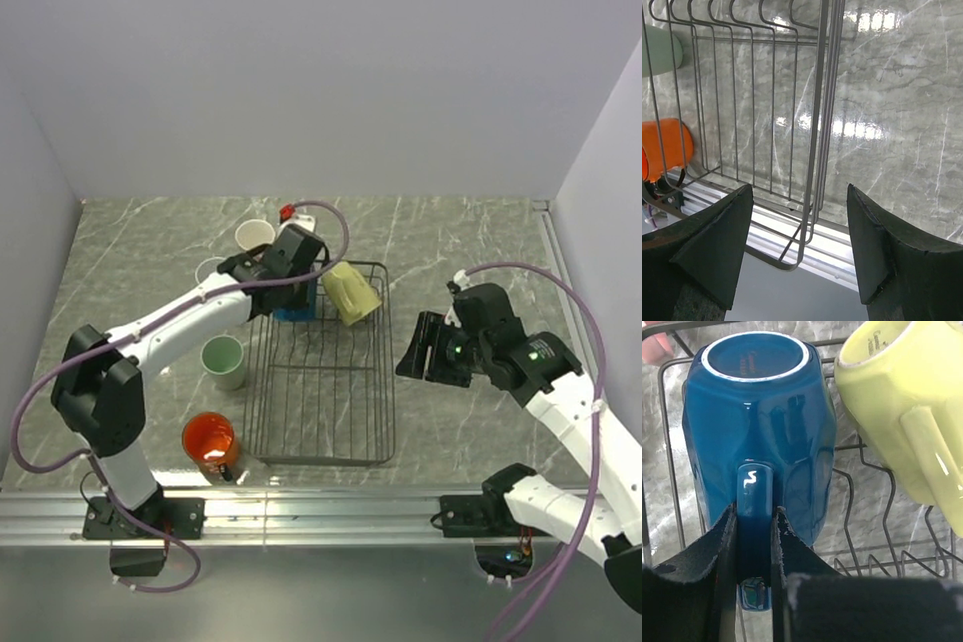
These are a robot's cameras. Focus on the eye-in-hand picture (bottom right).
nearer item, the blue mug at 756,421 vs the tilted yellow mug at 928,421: blue mug
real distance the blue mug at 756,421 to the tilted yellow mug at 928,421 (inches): 3.4
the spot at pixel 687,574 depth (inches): 2.7
